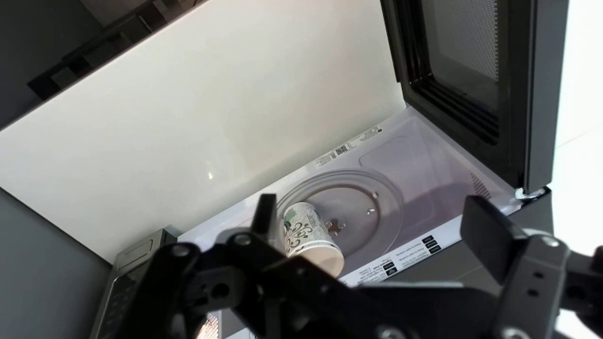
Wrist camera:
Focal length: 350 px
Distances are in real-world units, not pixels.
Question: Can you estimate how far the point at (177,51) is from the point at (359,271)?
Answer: ~392 millimetres

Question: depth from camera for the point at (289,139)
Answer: ~606 millimetres

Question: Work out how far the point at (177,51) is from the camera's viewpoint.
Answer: ~494 millimetres

